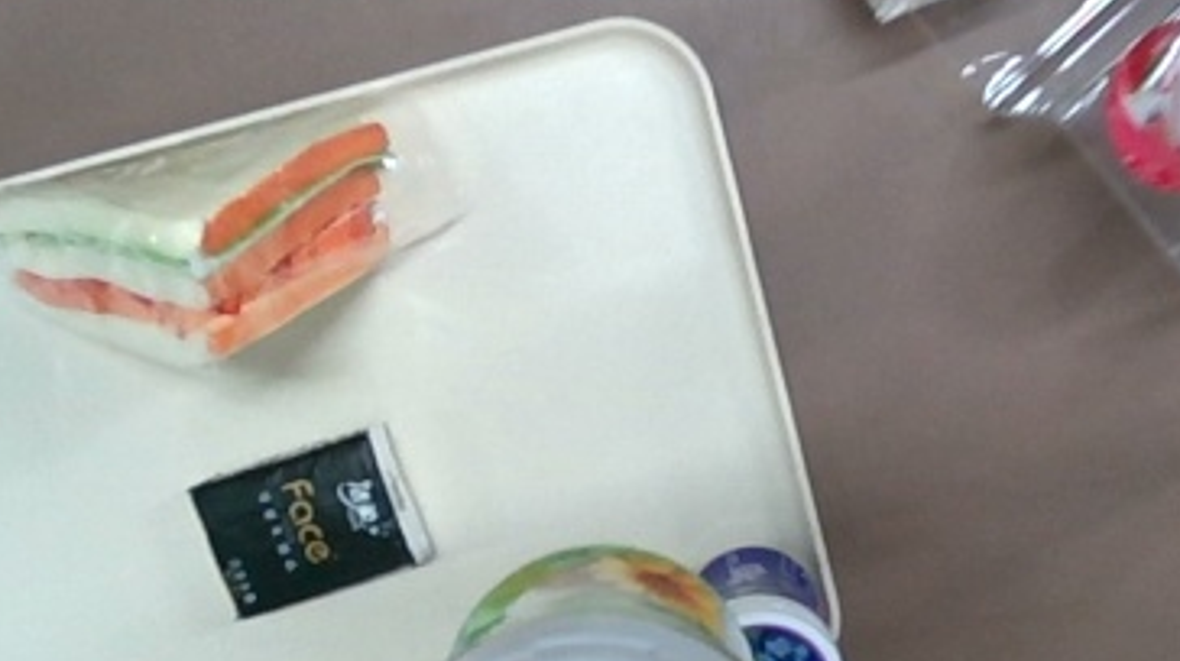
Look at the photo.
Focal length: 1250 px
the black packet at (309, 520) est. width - 7.2cm
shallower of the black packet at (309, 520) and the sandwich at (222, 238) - the sandwich
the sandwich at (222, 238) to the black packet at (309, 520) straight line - 12.4cm
